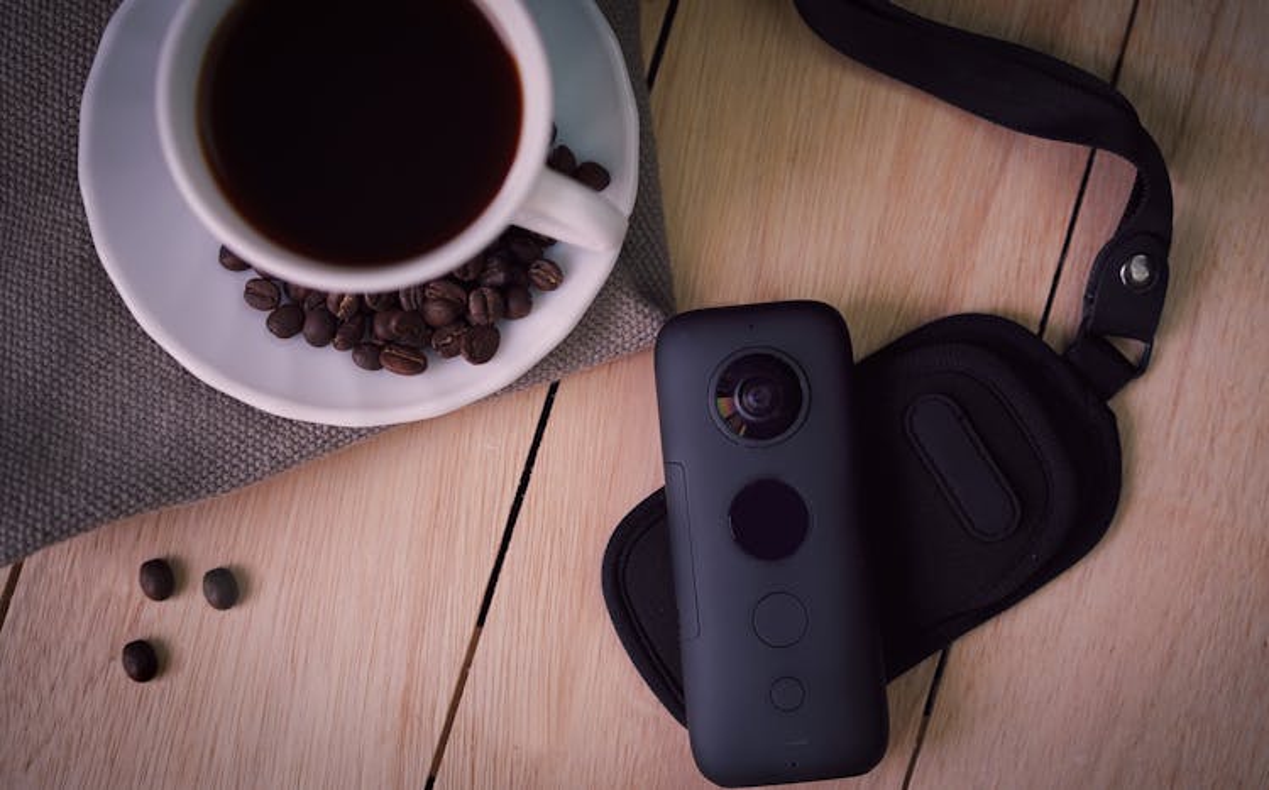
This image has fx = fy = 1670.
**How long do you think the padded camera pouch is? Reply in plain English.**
Around 14.0 cm long.

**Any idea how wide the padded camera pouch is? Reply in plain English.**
Roughly 7.3 cm.

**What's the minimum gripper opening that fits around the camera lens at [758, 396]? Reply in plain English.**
Something like 2.2 cm.

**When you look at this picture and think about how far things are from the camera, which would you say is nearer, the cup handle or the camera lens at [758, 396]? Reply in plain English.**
The cup handle sits closer.

